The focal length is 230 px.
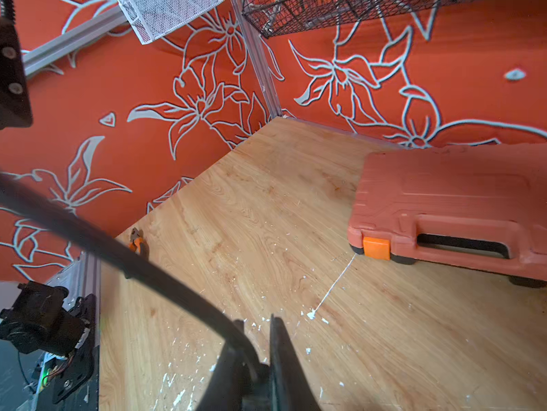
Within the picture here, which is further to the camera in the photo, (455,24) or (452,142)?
(452,142)

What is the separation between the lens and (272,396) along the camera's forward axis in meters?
0.077

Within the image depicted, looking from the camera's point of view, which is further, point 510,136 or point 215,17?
point 215,17

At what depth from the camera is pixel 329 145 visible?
614mm

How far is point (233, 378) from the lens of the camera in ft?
0.214

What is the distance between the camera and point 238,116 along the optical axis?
0.805m

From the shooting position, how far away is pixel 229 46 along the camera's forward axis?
2.295ft

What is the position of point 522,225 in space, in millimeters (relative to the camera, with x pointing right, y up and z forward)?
(281, -21, 281)

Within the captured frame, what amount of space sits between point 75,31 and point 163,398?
0.709 metres

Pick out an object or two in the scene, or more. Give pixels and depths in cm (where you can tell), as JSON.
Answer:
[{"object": "cord", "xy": [114, 245]}, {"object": "orange tool case", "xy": [463, 203], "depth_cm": 32.2}]

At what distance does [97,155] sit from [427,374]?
0.807 m

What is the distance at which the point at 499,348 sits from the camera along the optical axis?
265 millimetres

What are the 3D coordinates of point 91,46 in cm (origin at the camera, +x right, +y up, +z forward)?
(-44.3, 36.1, 52.0)

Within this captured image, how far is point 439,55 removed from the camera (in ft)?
1.283

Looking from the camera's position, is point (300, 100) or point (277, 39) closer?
point (277, 39)

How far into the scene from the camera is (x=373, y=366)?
0.939 ft

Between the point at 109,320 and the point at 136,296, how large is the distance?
0.066 m

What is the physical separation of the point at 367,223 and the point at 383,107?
0.995 feet
